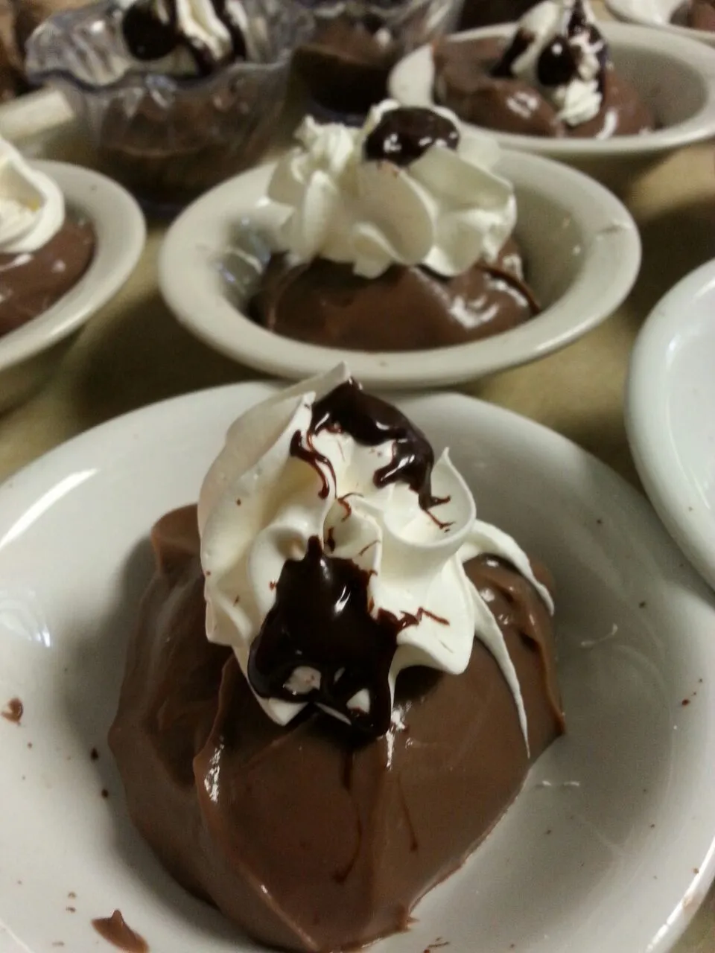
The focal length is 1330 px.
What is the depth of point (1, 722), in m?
0.23
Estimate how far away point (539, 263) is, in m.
0.32
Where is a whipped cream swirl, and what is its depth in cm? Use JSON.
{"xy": [356, 534], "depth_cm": 21.7}
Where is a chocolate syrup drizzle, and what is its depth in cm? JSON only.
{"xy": [339, 585], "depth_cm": 21.2}
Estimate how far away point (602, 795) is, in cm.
22.2
